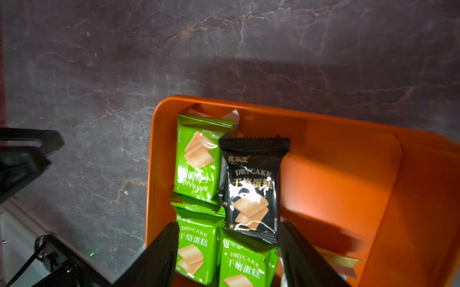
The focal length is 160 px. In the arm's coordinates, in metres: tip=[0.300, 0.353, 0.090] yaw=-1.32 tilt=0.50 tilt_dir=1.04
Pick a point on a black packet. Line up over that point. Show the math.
Black packet: at (250, 192)
Going straight down, the gripper lands at: (245, 201)
Error right in the picture ≈ 0.003 m
Error up in the picture ≈ 0.008 m
Picture right, in the arm's axes = (cos(yaw), sin(yaw)) = (cos(-1.32), sin(-1.32)) = (0.248, -0.969)
Picture up, in the arm's axes = (-sin(yaw), cos(yaw)) = (0.969, 0.248)
Move = error right · picture right + error up · picture up = 0.003 · (0.248, -0.969) + 0.008 · (0.969, 0.248) = (0.008, -0.001) m
Target = tip + move = (0.300, 0.353) + (0.008, -0.001) = (0.308, 0.352) m
Length of the move = √(0.008² + (-0.001)²) = 0.008 m
Lined up already (within 0.02 m)? 0.008 < 0.02, so yes
